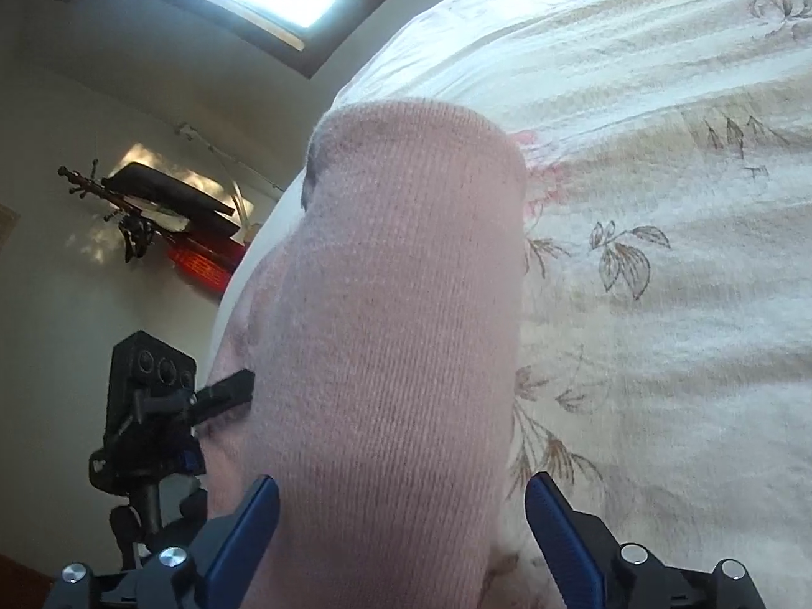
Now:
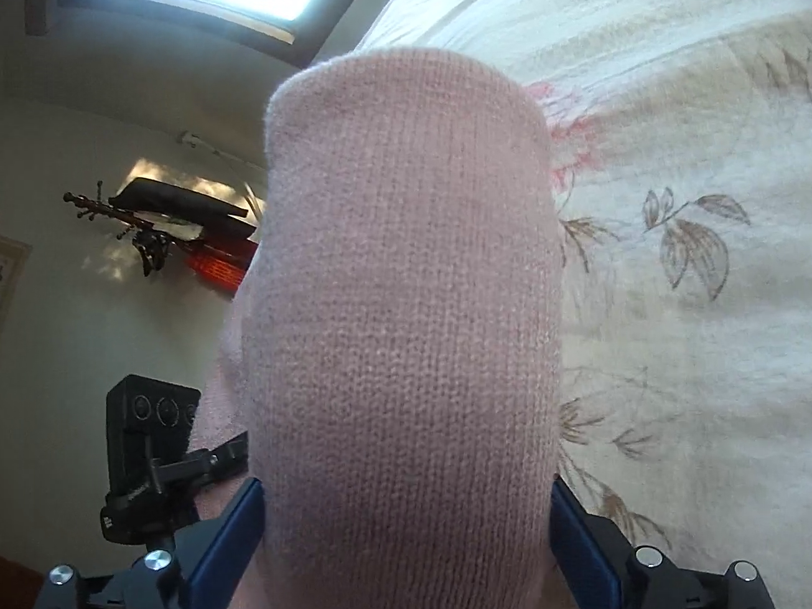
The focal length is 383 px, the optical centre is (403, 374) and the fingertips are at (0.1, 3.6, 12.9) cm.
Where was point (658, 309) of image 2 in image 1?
[593, 305]
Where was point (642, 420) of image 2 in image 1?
[578, 383]
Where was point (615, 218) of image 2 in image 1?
[569, 240]
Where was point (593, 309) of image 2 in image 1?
[545, 303]
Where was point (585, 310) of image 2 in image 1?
[539, 303]
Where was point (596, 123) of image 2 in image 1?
[565, 169]
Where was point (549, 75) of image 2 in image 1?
[536, 124]
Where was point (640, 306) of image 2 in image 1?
[581, 302]
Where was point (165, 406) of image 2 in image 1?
[165, 366]
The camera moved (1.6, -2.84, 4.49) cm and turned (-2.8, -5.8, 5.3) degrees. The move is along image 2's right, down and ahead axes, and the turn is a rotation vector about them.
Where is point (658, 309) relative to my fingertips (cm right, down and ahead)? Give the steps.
Match in image 1: (593, 305)
Lens distortion: too large to triangulate
Estimated depth ≈ 11.5 cm
Right of the camera ≈ 9.2 cm
Down from the camera ≈ -2.4 cm
Offset = (right, down, depth) − fingertips = (9.2, -2.4, 11.5) − (0.1, 3.6, 12.9) = (9.1, -6.0, -1.4) cm
Would the fingertips close on that exact spot? no
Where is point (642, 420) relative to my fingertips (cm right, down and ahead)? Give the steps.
Match in image 1: (578, 383)
Lens distortion: too large to triangulate
Estimated depth ≈ 11.4 cm
Right of the camera ≈ 8.3 cm
Down from the camera ≈ 1.6 cm
Offset = (right, down, depth) − fingertips = (8.3, 1.6, 11.4) − (0.1, 3.6, 12.9) = (8.2, -2.0, -1.5) cm
Would the fingertips close on that exact spot? no
